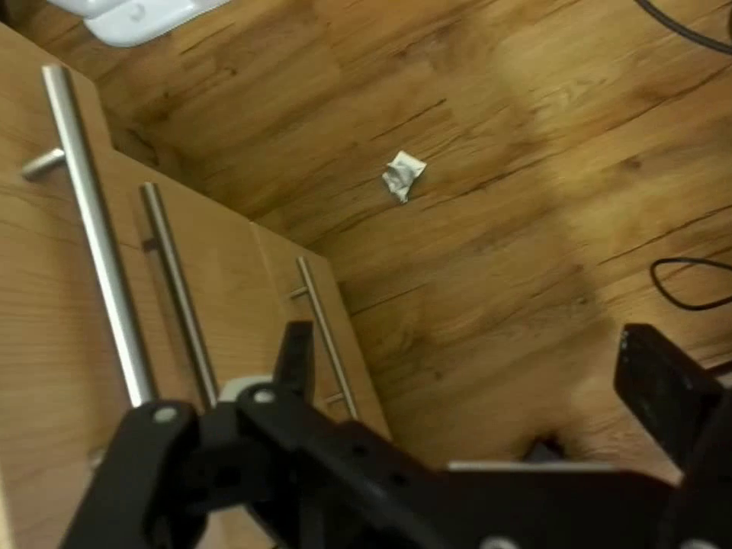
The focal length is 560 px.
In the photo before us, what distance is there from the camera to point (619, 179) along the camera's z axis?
95.4cm

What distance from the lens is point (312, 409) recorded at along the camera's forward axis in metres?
0.111

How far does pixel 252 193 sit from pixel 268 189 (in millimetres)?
36

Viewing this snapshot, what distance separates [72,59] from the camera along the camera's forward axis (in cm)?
127.4

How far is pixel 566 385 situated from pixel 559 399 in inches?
1.04

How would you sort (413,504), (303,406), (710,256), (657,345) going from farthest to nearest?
(710,256) → (657,345) → (303,406) → (413,504)

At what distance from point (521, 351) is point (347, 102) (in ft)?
1.876

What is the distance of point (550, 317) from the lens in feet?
3.135

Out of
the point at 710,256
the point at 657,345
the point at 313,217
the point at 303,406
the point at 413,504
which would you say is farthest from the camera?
the point at 313,217

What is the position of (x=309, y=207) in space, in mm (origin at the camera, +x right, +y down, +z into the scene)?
(-108, -129, 1078)

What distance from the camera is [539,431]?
94.2 cm

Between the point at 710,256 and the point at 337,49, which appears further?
the point at 337,49

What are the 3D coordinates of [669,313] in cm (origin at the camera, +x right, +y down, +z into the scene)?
(49.6, 6.4, 91.6)

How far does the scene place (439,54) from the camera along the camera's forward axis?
1.057m

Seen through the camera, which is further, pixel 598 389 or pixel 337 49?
pixel 337 49

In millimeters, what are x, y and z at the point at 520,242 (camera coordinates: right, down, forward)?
(270, -55, 981)

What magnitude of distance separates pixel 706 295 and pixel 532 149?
1.215 feet

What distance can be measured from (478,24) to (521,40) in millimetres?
87

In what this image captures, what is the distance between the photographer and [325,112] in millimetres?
1099

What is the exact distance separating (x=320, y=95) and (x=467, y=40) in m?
0.298

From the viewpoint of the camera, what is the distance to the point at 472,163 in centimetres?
101.7

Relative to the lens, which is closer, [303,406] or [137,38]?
[303,406]

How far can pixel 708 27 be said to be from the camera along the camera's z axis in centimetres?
93.8
